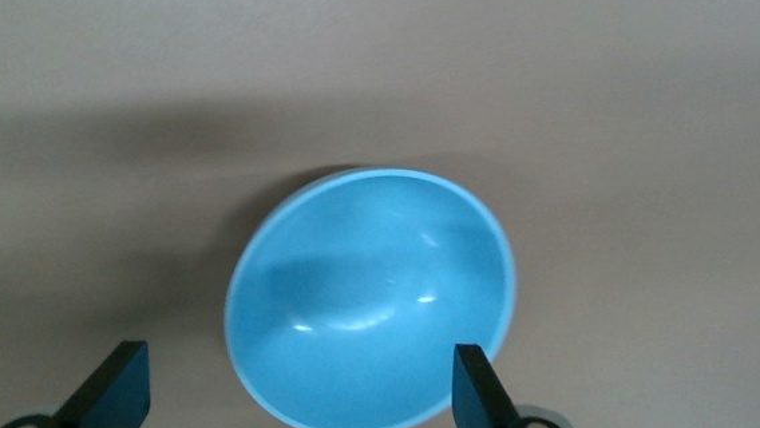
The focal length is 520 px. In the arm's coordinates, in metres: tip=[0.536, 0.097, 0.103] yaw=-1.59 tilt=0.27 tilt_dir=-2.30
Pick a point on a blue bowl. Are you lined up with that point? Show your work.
Blue bowl: at (372, 293)
Spot straight below the gripper: (277, 248)
Error right in the image ≈ 0.052 m
Error up in the image ≈ -0.041 m
Image right, in the arm's axes = (cos(yaw), sin(yaw)) = (cos(-1.59), sin(-1.59)) = (-0.019, -1.000)
Image up, in the arm's axes = (-sin(yaw), cos(yaw)) = (1.000, -0.019)
Move = error right × image right + error up × image up = 0.052 × (-0.019, -1.000) + (-0.041) × (1.000, -0.019) = (-0.042, -0.051) m
Goal = tip + move = (0.536, 0.097) + (-0.042, -0.051) = (0.494, 0.046) m
Length of the move = √((-0.042)² + (-0.051)²) = 0.066 m
Lined up (within 0.02 m)? 0.066 ≥ 0.02, so no
